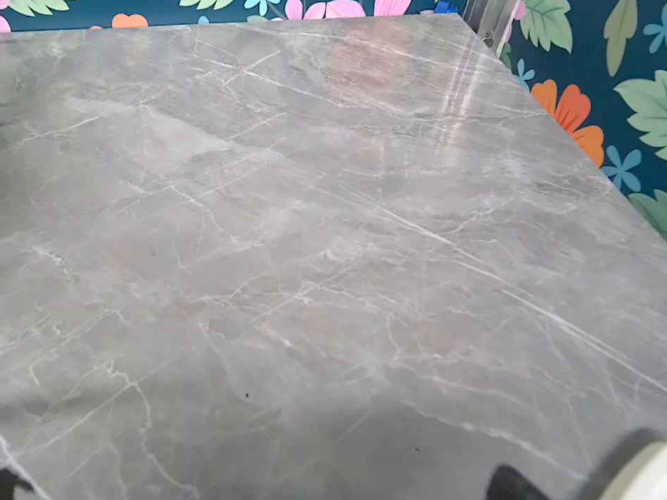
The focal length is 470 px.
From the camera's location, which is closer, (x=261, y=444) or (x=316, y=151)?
(x=261, y=444)

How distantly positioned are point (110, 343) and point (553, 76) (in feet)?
1.368

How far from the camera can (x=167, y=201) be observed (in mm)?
250

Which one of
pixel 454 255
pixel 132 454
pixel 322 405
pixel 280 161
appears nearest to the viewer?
pixel 132 454

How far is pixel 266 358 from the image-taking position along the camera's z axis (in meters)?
0.204

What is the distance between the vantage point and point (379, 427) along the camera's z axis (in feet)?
0.641

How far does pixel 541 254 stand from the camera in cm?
27.0

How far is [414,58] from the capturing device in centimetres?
38.7

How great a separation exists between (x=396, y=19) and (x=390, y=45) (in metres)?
0.047

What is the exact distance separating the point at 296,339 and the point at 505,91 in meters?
0.255

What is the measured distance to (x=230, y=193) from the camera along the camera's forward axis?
262 millimetres

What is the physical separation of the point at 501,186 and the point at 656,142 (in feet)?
0.463

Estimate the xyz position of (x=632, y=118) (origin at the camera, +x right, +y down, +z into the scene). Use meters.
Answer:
(0.207, -0.090, 0.378)

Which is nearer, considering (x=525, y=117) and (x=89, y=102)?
(x=89, y=102)

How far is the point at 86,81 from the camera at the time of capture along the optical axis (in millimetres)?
311

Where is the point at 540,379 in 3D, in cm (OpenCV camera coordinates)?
(8.4, 5.0, 22.2)

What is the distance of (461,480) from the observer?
189 mm

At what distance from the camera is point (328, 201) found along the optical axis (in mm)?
270

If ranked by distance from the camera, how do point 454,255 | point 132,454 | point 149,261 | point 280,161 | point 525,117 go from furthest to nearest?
point 525,117 > point 280,161 > point 454,255 > point 149,261 > point 132,454

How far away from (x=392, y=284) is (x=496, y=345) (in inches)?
1.96

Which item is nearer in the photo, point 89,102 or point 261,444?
point 261,444

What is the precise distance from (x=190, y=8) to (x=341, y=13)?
146 mm

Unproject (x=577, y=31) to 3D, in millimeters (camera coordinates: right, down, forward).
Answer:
(190, -167, 414)
